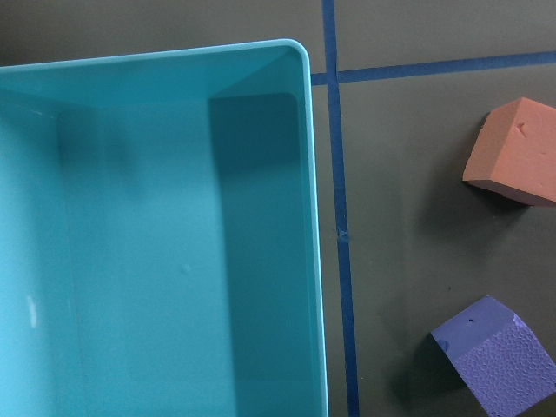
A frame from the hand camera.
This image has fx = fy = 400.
What's the as-the-crow-flies distance from pixel x=155, y=147 to pixel x=478, y=312 in centimeters? Answer: 30.9 centimeters
i need the depth for pixel x=351, y=364
[centimeters] Answer: 36.2 centimeters
What depth does the camera see pixel x=407, y=22 at in centimeters? Answer: 33.5 centimeters
